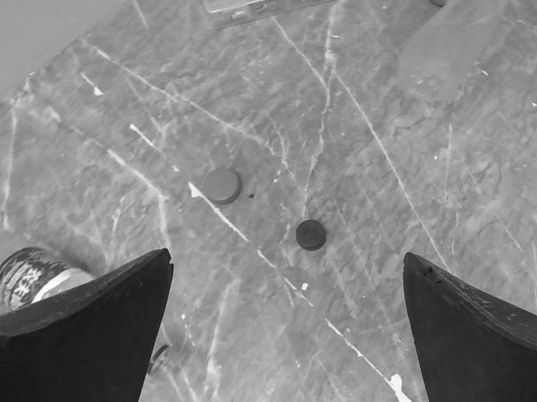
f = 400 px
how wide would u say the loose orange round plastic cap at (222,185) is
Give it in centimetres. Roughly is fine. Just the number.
4

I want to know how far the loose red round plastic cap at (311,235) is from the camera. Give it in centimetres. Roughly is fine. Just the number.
41

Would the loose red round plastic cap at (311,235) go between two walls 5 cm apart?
yes

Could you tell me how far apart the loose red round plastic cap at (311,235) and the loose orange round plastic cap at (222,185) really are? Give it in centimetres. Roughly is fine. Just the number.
11

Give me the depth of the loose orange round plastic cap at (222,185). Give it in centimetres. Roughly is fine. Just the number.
44

